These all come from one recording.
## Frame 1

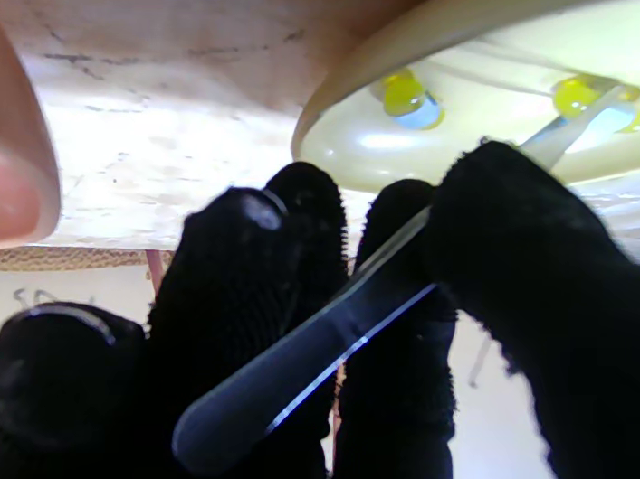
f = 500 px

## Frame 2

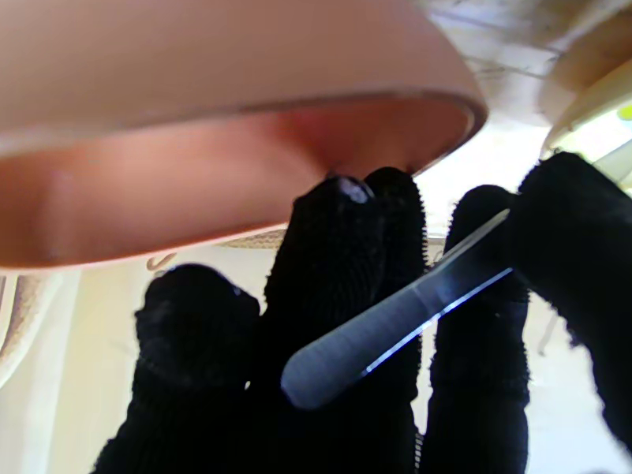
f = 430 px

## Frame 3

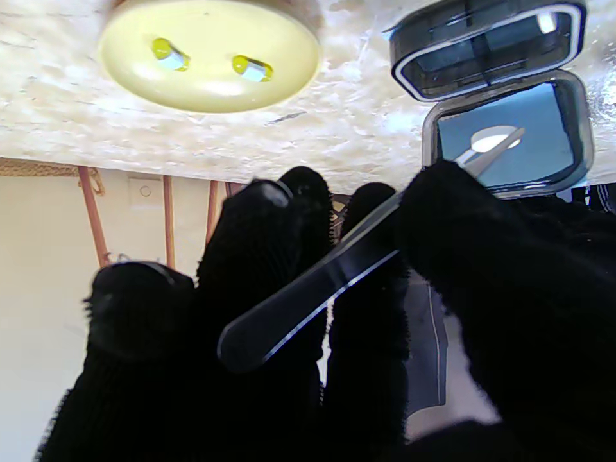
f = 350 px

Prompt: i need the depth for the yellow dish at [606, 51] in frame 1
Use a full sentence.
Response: The camera sees the yellow dish at [606, 51] in frame 1 at a depth of 0.107 meters.

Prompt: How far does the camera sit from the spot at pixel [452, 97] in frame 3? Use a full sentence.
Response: The distance between the lens and the spot at pixel [452, 97] in frame 3 is 0.206 meters.

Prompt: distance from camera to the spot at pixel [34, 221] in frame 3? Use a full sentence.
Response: The estimated depth of the spot at pixel [34, 221] in frame 3 from the camera is 0.355 meters.

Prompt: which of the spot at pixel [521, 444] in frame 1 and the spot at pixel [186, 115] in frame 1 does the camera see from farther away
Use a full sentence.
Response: Of the spot at pixel [521, 444] in frame 1 and the spot at pixel [186, 115] in frame 1, the one farther from the camera is the spot at pixel [521, 444] in frame 1.

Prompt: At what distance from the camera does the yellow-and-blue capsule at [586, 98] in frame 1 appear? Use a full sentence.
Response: The yellow-and-blue capsule at [586, 98] in frame 1 lies at roughly 0.123 meters from the camera.

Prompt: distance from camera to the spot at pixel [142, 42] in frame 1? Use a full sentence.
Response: The depth of the spot at pixel [142, 42] in frame 1 is 0.098 meters.

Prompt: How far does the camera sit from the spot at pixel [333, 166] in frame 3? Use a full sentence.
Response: The distance between the camera and the spot at pixel [333, 166] in frame 3 comes out to 0.478 meters.

